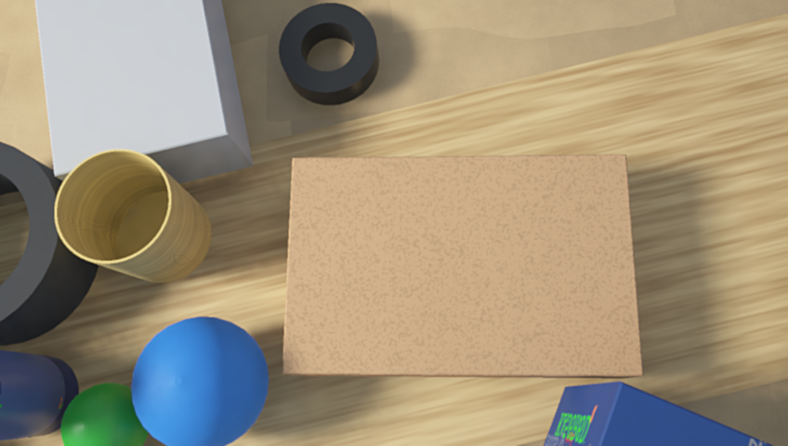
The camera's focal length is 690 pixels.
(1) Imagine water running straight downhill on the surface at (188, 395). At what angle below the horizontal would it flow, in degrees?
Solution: 12
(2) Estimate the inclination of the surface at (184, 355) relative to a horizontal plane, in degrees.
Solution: 23
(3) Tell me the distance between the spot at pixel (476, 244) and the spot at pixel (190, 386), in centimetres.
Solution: 15.4
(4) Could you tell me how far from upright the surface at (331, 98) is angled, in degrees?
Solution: 0
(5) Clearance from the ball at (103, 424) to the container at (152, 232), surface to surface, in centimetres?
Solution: 5.7
